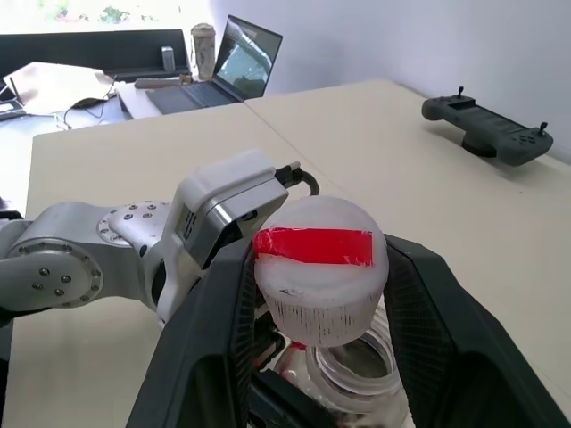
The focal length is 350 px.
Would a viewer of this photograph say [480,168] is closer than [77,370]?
No

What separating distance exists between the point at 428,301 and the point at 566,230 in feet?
1.66

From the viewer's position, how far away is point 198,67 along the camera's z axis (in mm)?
1175

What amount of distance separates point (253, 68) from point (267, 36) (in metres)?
0.10

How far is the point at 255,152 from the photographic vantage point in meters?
0.17

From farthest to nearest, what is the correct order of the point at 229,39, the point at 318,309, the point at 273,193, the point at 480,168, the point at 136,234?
1. the point at 229,39
2. the point at 480,168
3. the point at 136,234
4. the point at 273,193
5. the point at 318,309

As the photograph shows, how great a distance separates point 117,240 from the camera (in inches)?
8.76

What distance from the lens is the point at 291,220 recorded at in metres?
0.09

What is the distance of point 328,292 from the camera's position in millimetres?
80

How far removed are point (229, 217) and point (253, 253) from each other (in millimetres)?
59

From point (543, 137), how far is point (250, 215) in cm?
56.5

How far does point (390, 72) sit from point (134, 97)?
753 mm

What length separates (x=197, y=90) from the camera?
3.710ft

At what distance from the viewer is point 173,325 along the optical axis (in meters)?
0.06

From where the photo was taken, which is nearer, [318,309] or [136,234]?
[318,309]

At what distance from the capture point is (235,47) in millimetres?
1123

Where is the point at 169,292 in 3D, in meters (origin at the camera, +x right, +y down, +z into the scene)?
(-0.061, 0.043, 0.189)

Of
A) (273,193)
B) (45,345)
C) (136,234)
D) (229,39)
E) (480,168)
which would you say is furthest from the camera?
(229,39)

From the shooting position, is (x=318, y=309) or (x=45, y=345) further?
(x=45, y=345)

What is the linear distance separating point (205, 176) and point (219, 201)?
0.01 m

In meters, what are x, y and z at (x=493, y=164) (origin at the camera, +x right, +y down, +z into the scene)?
(0.348, -0.080, 0.570)

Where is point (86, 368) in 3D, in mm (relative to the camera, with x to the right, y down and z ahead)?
(-157, 125, 277)

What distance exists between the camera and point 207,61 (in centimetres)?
116.5
